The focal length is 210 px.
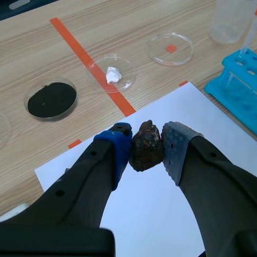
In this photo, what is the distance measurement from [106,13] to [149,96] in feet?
0.870

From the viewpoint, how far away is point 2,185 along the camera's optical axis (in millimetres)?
287

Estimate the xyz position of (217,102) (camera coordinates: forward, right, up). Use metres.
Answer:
(0.359, 0.152, 0.044)

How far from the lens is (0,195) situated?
280mm

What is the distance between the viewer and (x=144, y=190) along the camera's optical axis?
281 mm

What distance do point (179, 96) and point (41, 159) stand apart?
0.246 meters

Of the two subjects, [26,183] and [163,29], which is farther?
[163,29]

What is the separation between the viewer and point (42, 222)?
0.216ft

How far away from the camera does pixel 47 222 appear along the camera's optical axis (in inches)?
2.59

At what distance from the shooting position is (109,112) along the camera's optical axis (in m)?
0.349

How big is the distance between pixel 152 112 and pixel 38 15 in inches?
14.74

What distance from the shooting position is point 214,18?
42.9 cm

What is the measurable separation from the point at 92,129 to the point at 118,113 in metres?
0.050

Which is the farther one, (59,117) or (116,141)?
(59,117)

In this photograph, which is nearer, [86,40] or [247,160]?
[247,160]

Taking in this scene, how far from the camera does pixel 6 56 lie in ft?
1.384

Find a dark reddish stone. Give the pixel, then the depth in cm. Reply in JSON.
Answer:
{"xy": [147, 145], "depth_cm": 13.2}

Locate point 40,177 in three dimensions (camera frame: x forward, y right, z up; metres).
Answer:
(0.292, -0.122, -0.069)
